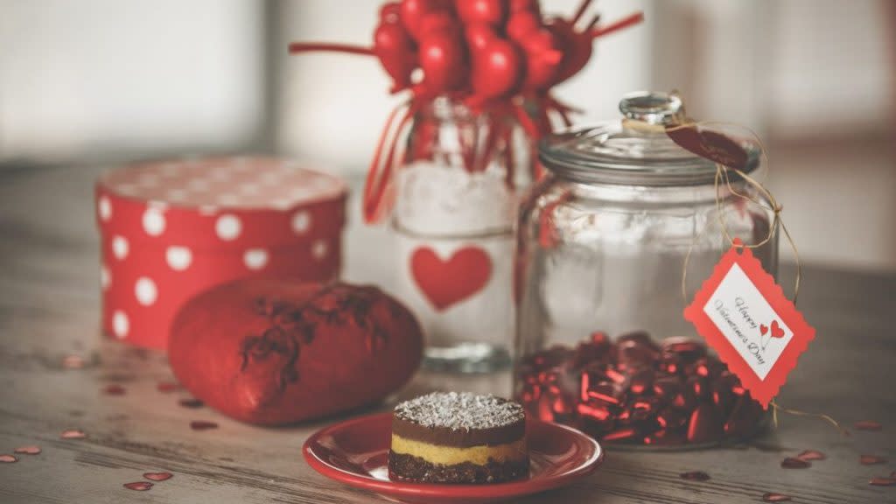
1. Of the red plate seen at x=372, y=472 and the gift box lid seen at x=220, y=204, which lies nearer to the camera?
red plate
2. Of the round polka dot gift box seen at x=209, y=233 and point x=703, y=153, which lies nearer to the camera?
point x=703, y=153
3. i need the depth for point x=690, y=269
Answer in millimeters.
1002
4. Camera-to-red heart-shaped wrapped object seen at x=292, y=349 range? Answer in millimeters.
936
5. Given 2400 mm, is the glass jar seen at x=630, y=282 nearer the camera than that? (Y/N)
Y
6. Taking 600 mm as the threshold, is point x=703, y=195 beyond it from the camera? (Y/N)
Y
7. Estimate the camera's range to point x=668, y=128. Answer in millimeters.
926
